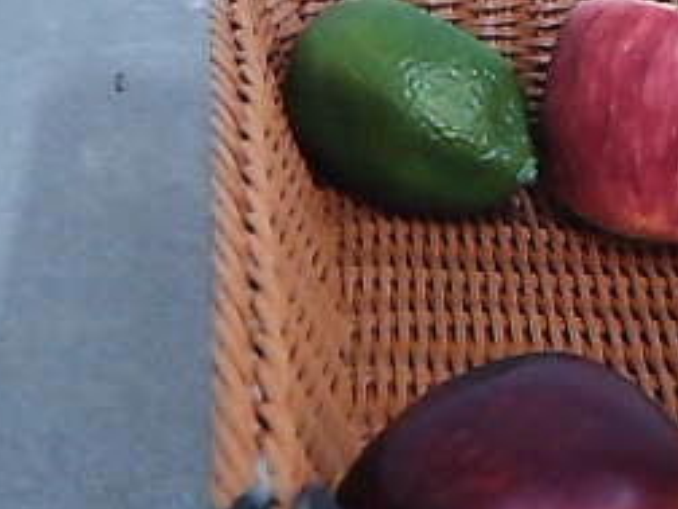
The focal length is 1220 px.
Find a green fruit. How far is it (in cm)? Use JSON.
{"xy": [404, 106], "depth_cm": 34.8}
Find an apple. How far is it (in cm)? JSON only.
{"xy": [668, 119], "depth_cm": 33.0}
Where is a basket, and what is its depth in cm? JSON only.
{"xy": [351, 308], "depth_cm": 33.6}
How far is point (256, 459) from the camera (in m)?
0.206
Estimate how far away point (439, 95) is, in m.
0.348
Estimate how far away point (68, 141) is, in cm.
42.4
